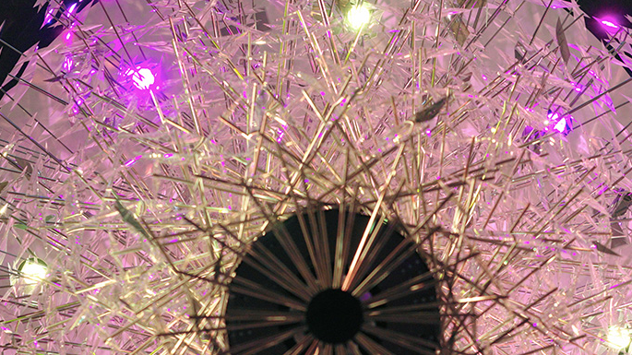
**Given the black circular disc at (334,316) and the surface at (608,267), return the one closer to the camera.**
black circular disc at (334,316)

**Guess how far the surface at (411,242) is from the lens. I need it in metres. Just the number.**
2.31

**What is the depth value of the surface at (448,130)? I need it in metres. Just the number.**
2.44

**how far away is the black circular disc at (334,316) from the surface at (608,267)
I need it in metres. Just the number.**
0.99

